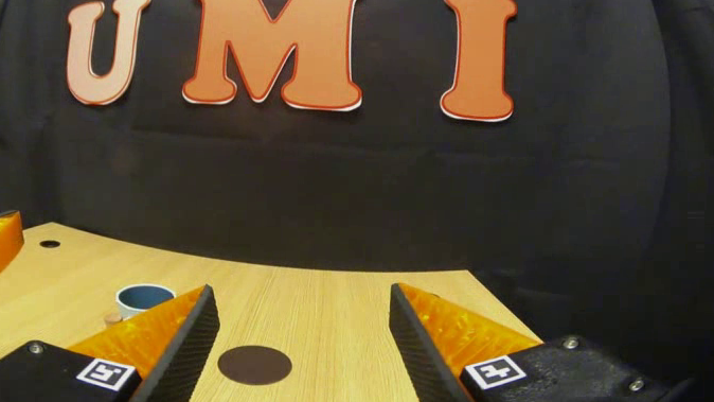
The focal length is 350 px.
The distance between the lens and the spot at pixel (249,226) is 0.660 m.
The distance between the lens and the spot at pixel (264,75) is 0.563 m.
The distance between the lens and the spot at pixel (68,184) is 0.656 m.
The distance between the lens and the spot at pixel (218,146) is 0.612 m.
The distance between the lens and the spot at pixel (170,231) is 0.674 m.
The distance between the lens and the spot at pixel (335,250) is 0.668 m.
